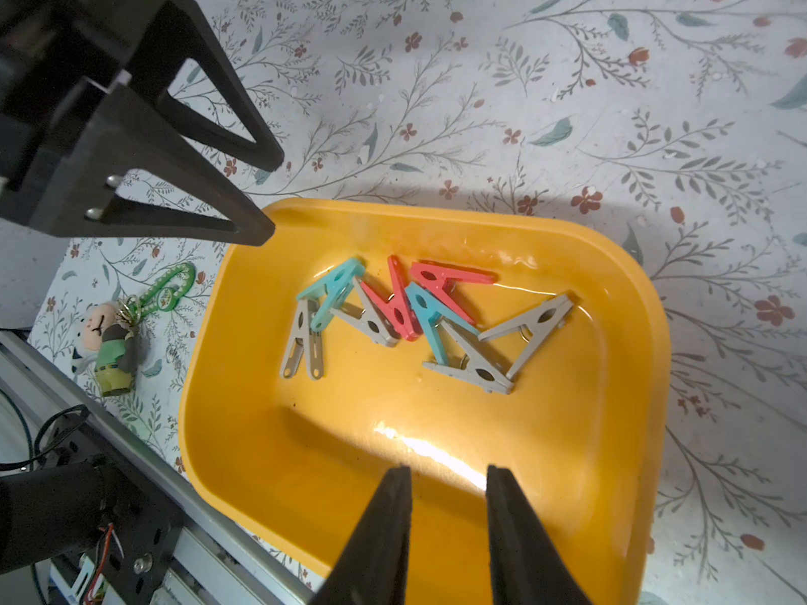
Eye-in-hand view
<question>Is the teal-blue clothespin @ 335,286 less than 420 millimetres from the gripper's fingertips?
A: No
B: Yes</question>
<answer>B</answer>
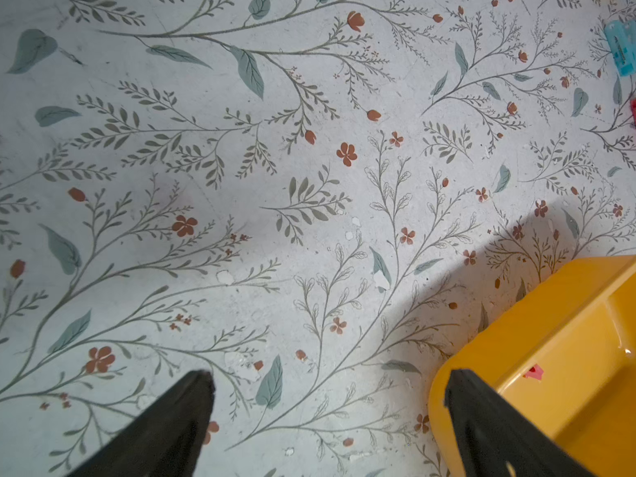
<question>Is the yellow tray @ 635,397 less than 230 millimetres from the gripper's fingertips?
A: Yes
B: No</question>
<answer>B</answer>
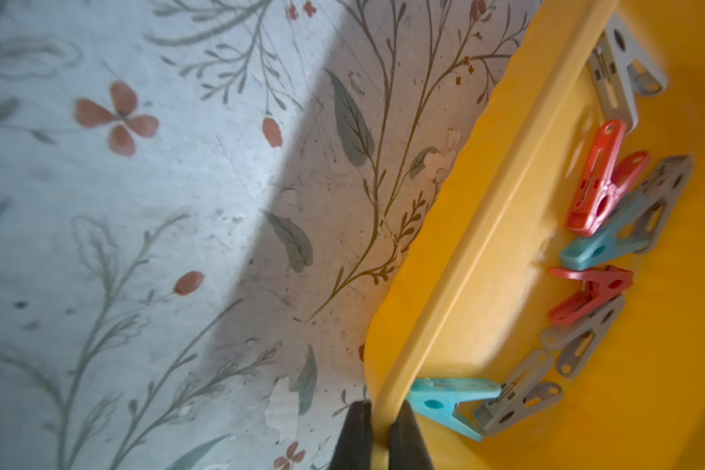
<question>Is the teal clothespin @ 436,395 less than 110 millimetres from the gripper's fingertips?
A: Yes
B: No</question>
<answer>A</answer>
